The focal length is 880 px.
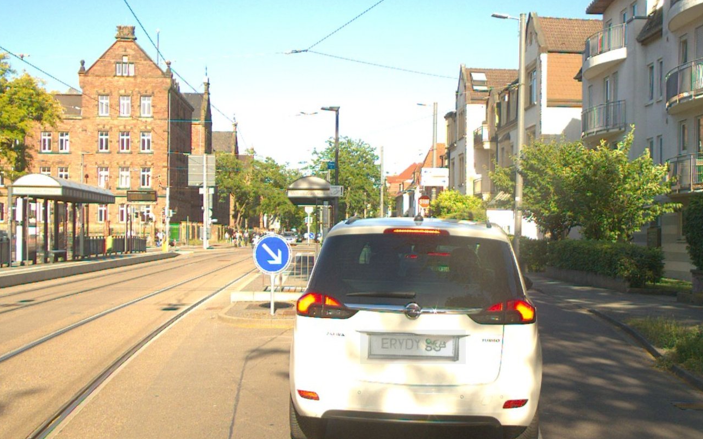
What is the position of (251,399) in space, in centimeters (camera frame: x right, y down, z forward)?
(-92, 158, 811)

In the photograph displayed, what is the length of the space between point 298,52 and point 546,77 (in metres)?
31.2

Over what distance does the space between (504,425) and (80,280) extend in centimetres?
2391

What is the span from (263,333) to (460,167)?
58.1m

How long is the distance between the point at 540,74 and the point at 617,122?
14.3 m

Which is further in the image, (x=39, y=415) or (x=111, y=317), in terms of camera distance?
(x=111, y=317)

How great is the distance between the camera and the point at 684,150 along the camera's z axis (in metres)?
29.8

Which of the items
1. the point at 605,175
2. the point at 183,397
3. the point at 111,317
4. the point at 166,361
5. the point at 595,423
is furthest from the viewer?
the point at 605,175

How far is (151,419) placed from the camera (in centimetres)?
734

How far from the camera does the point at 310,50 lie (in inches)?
834

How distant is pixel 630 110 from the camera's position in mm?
34765

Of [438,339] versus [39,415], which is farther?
[39,415]

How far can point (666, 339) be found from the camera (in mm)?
11128

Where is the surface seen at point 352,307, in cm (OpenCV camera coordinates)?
(1, 56, 593)

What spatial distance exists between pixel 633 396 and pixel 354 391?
4175 millimetres

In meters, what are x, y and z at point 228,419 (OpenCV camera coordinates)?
(-1.02, 1.58, 7.34)

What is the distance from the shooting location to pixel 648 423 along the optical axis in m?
7.46

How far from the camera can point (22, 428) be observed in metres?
7.02

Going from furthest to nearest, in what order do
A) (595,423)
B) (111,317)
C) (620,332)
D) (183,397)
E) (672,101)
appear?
1. (672,101)
2. (111,317)
3. (620,332)
4. (183,397)
5. (595,423)

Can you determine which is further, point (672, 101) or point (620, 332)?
point (672, 101)

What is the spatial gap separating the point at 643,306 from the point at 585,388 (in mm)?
9779

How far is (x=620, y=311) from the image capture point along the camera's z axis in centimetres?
1732

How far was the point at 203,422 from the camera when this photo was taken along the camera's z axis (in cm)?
729
